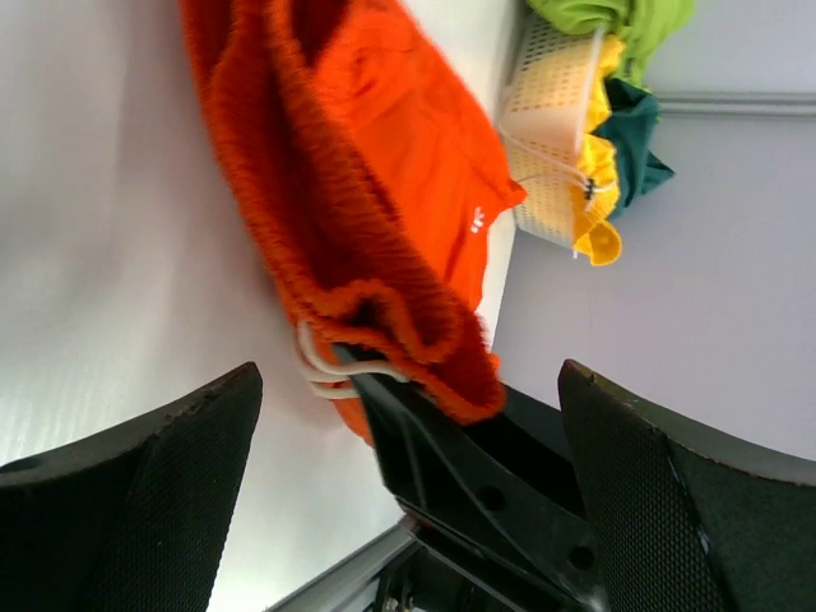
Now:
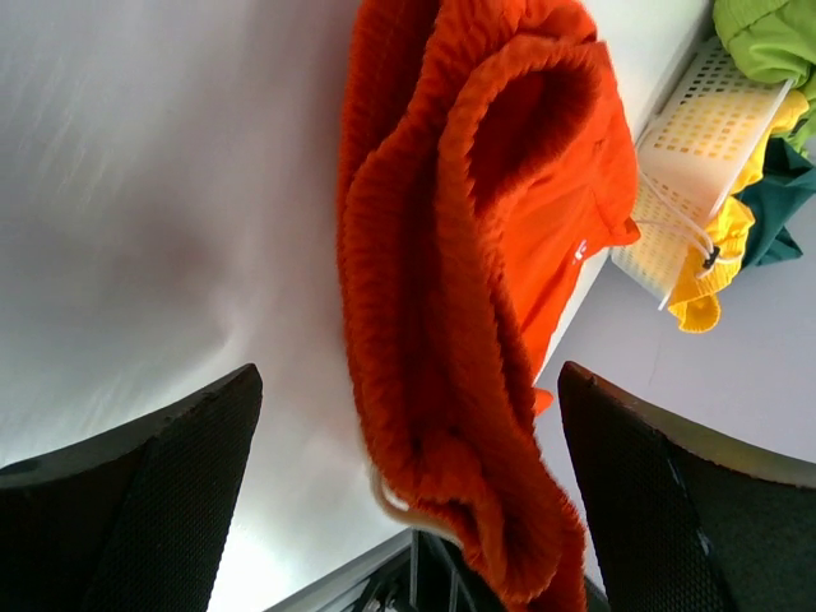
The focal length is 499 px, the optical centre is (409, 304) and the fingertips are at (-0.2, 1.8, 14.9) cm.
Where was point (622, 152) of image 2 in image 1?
[465, 102]
